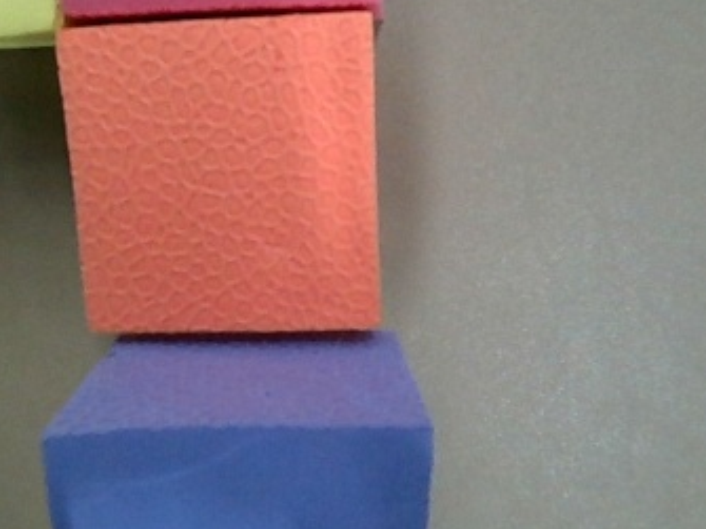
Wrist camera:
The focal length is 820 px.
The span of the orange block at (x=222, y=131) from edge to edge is six centimetres.
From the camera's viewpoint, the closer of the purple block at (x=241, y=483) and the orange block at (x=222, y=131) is the purple block.
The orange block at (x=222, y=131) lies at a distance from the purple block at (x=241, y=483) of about six centimetres.
